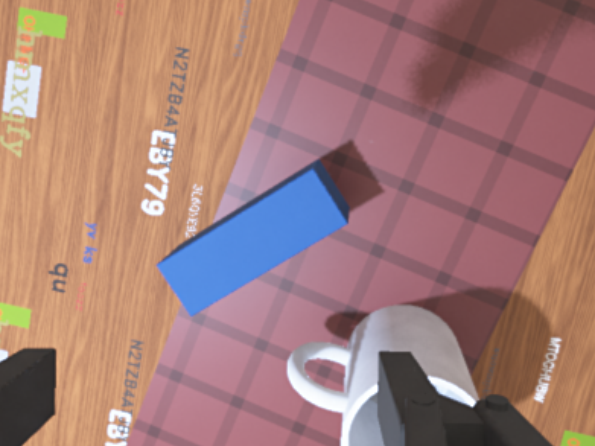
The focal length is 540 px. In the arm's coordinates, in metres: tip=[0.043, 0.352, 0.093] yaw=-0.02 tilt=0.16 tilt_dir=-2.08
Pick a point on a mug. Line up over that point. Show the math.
Mug: at (361, 382)
Spot straight below the gripper: (294, 221)
Error right in the picture ≈ 0.041 m
Error up in the picture ≈ -0.080 m
Picture right, in the arm's axes = (cos(yaw), sin(yaw)) = (cos(-0.02), sin(-0.02)) = (1.000, -0.020)
Picture up, in the arm's axes = (-sin(yaw), cos(yaw)) = (0.020, 1.000)
Move = error right × picture right + error up × picture up = 0.041 × (1.000, -0.020) + (-0.080) × (0.020, 1.000) = (0.039, -0.081) m
Target = tip + move = (0.043, 0.352) + (0.039, -0.081) = (0.082, 0.271) m
Length of the move = √(0.039² + (-0.081)²) = 0.090 m
Already lined up (within 0.02 m)? 0.090 ≥ 0.02, so no
